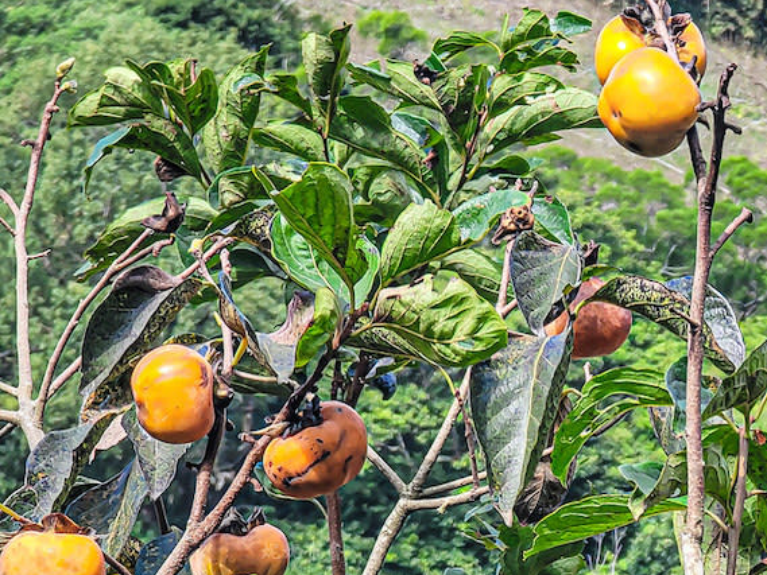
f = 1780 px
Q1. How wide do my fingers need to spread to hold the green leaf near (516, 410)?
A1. around 56 mm

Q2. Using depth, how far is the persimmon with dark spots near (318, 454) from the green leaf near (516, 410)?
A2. around 154 mm

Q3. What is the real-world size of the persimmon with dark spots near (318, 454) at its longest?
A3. around 74 mm

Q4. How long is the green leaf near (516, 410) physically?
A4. around 119 mm

